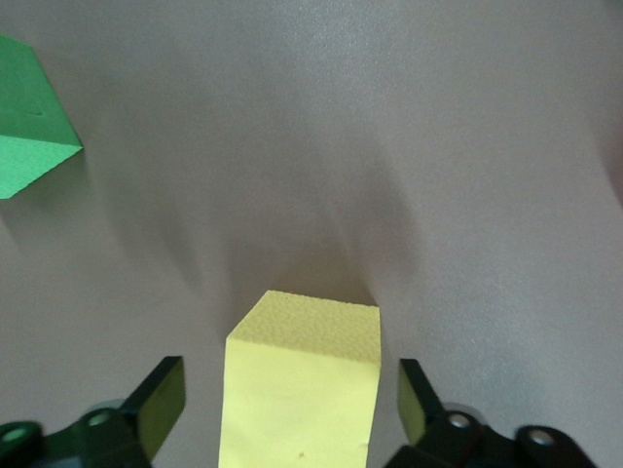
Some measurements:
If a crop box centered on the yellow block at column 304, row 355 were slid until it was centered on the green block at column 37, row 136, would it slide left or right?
left
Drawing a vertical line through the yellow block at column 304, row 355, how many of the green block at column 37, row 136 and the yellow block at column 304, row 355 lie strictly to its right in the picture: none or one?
none
